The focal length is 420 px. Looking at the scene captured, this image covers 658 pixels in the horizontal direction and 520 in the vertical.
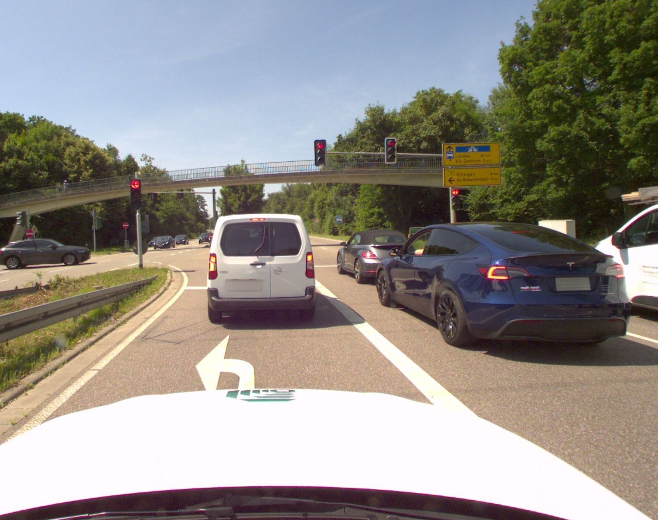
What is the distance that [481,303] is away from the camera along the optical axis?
5.36m

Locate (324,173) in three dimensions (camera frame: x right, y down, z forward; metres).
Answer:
(-0.59, -7.16, 35.53)

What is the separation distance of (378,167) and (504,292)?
3737cm

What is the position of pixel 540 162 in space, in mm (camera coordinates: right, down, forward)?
(13505, -6447, 30390)

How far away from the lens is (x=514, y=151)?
30.6 m

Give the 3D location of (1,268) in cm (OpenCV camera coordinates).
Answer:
(-1810, 58, 2082)

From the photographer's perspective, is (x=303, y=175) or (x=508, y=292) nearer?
(x=508, y=292)

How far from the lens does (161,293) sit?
989 centimetres

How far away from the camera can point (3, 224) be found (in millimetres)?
46001

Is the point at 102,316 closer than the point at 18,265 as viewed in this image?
Yes

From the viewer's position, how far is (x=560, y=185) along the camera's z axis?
2515 cm

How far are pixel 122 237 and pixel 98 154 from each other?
1636cm

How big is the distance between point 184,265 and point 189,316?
12.1 meters

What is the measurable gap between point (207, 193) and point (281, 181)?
8.56 meters

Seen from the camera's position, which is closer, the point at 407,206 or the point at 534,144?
the point at 534,144

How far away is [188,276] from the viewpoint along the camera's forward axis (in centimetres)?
1401

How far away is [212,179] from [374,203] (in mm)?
18891

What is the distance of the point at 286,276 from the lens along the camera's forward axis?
673 centimetres

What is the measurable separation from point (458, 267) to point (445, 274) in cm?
32

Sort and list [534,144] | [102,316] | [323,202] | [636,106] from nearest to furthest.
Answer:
[102,316], [636,106], [534,144], [323,202]

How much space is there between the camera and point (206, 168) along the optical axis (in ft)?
121

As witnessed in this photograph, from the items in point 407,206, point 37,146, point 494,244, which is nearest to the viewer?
point 494,244

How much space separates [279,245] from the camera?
672 cm
